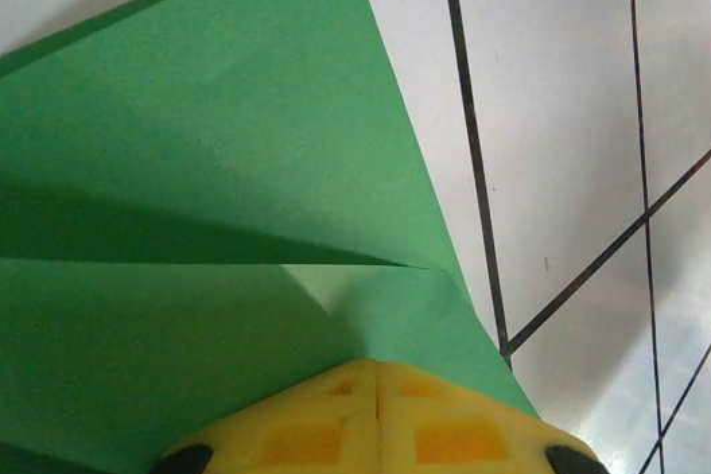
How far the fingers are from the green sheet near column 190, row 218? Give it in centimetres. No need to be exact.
About 5 cm
